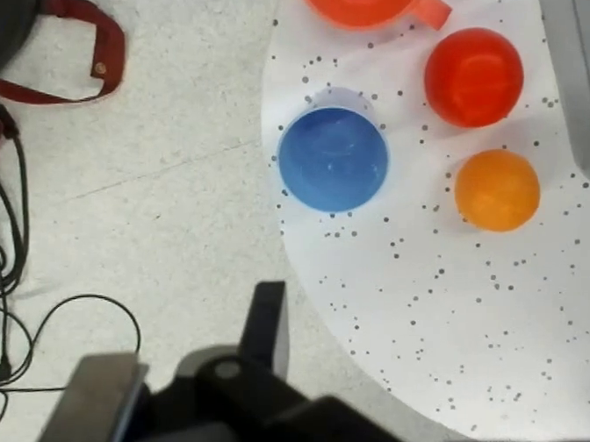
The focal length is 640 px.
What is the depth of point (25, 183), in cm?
93.7
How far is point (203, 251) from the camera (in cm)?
96.9
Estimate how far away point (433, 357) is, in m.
0.38
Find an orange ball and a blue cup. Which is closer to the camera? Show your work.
Orange ball: at (498, 181), depth ~ 31.2 cm
Blue cup: at (334, 146), depth ~ 26.9 cm
Compare the depths: 26.9 < 31.2
Closer to the camera: blue cup
